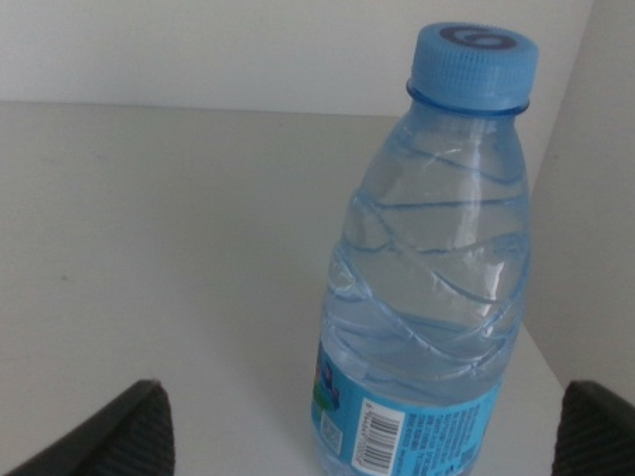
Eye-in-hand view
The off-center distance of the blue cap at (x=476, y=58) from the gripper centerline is 2.8 cm right.
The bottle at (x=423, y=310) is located 6.7 cm from the end effector's fingertips.
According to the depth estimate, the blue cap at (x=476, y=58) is 15.0 cm from the camera.
